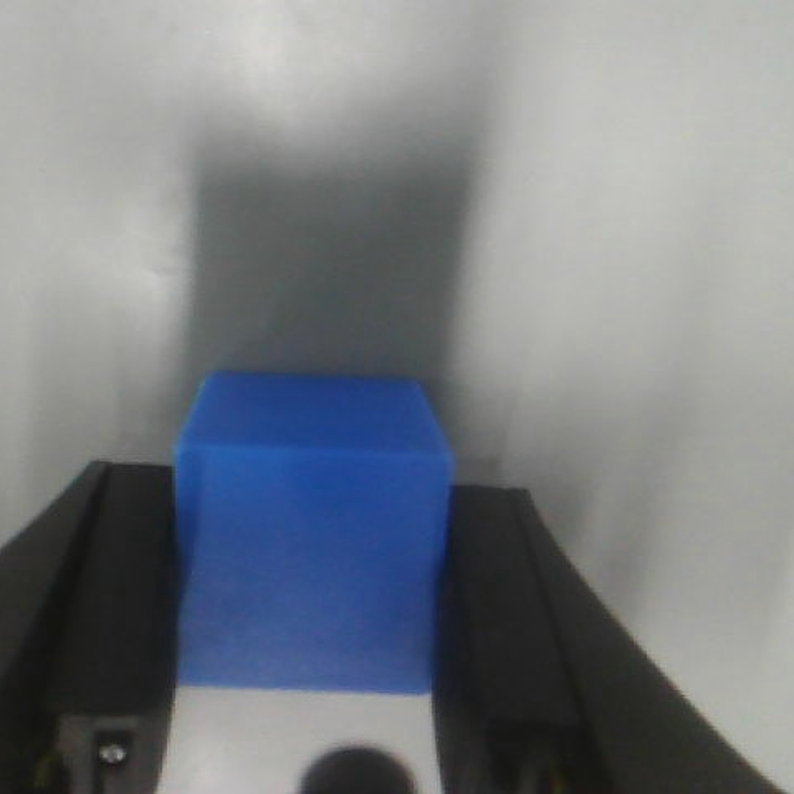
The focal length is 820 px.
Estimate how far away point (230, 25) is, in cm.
12.1
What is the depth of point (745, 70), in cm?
12.5
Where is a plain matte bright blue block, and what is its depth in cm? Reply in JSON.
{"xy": [313, 478], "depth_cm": 10.2}
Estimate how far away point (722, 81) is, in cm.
12.6
